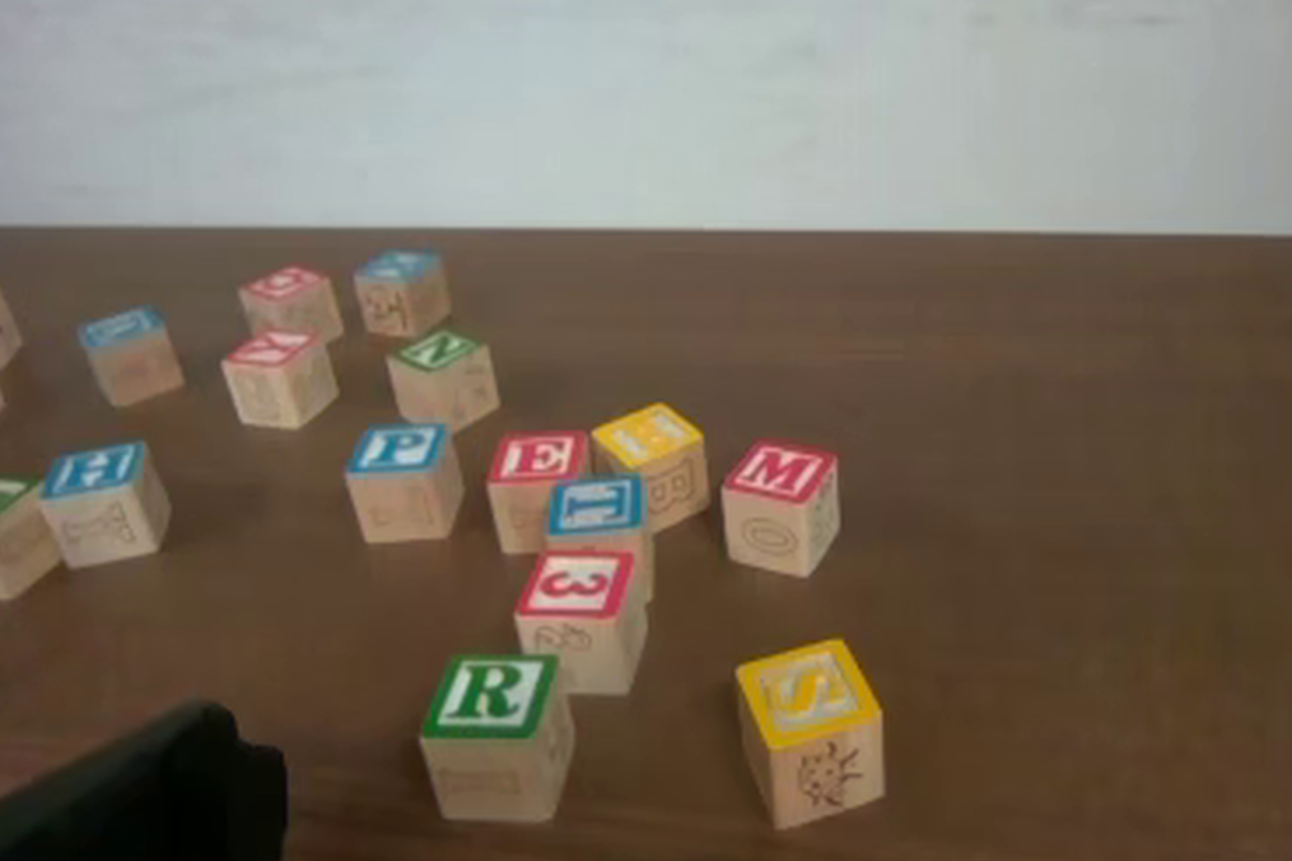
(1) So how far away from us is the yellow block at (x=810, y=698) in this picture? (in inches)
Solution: 11.5 in.
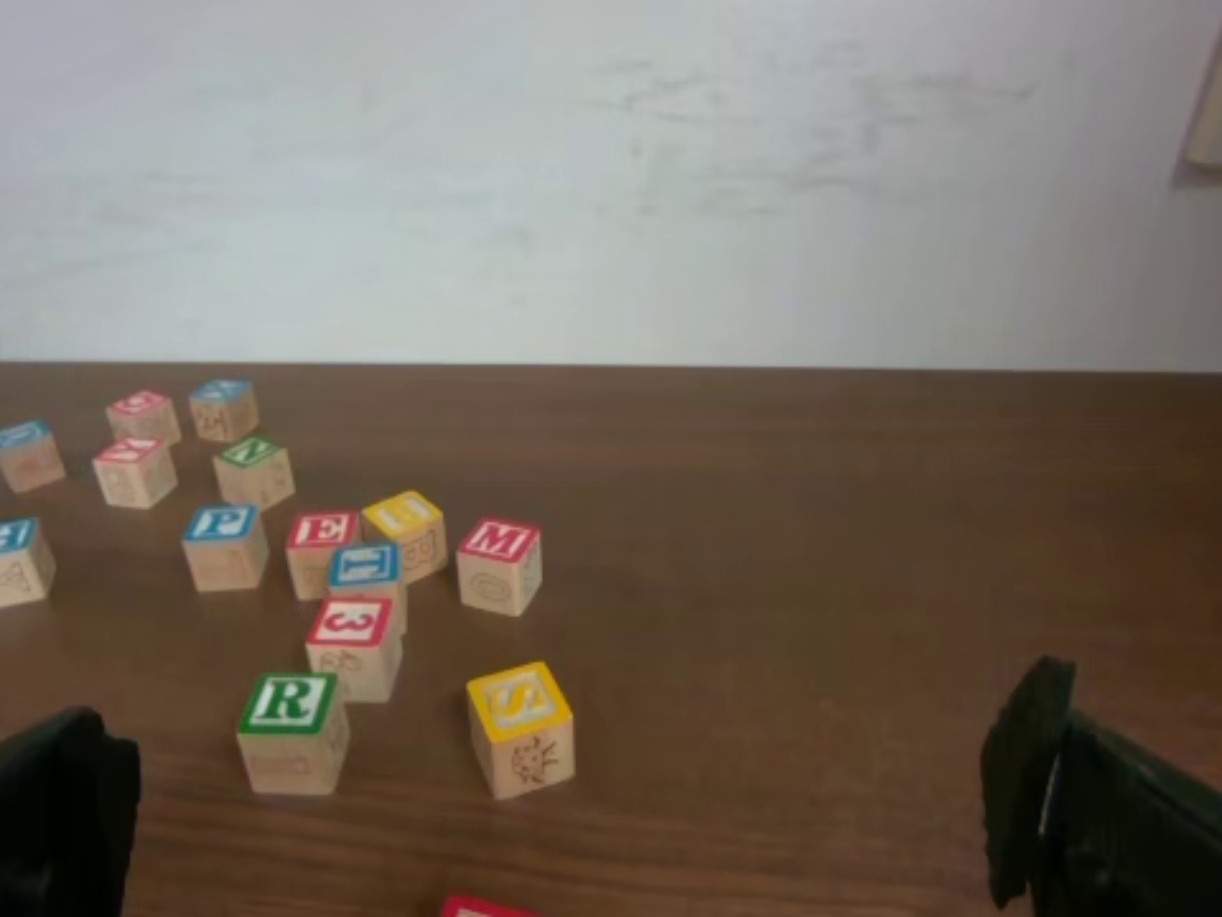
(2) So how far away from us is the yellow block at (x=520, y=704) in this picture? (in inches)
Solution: 11.5 in.
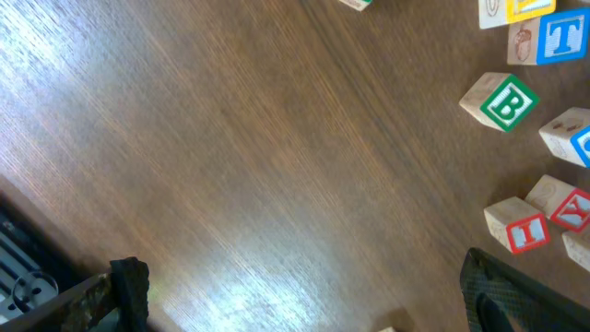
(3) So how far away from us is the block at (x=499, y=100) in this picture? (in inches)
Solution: 8.3 in.
